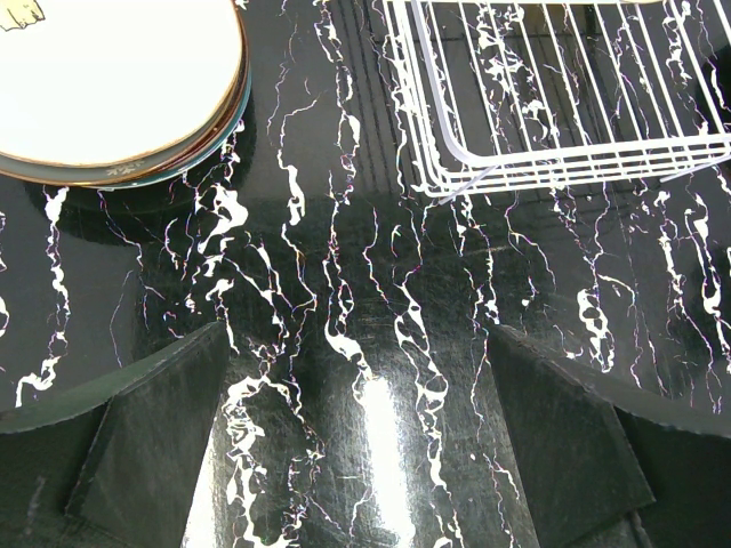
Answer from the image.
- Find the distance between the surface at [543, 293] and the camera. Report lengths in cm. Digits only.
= 38.1
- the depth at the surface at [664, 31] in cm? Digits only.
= 48.5
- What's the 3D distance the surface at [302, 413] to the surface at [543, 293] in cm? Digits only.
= 22.3
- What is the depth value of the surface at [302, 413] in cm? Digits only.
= 32.3
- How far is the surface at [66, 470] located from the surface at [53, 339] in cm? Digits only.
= 29.4
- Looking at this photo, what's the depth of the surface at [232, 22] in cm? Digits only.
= 31.2
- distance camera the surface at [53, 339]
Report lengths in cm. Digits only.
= 30.6
